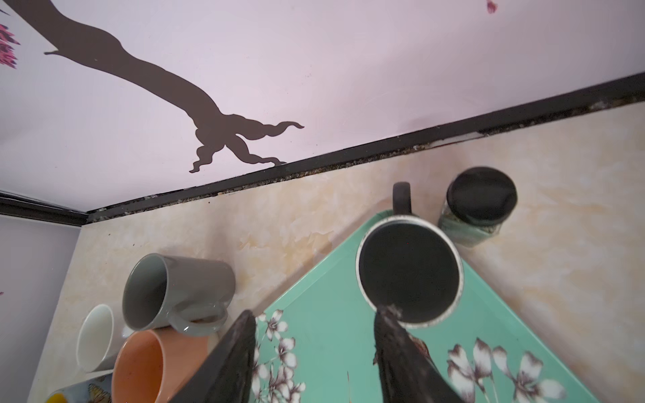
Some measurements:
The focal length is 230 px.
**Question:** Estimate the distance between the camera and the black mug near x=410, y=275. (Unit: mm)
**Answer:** 178

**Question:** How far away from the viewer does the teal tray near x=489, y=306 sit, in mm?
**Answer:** 223

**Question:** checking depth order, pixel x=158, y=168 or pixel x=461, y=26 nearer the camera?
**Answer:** pixel x=461, y=26

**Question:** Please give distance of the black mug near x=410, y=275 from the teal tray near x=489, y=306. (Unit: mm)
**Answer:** 117

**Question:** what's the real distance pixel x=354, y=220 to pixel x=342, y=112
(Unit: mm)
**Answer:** 141

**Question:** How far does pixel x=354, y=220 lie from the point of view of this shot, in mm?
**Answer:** 309

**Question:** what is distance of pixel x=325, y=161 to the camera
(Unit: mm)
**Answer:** 374

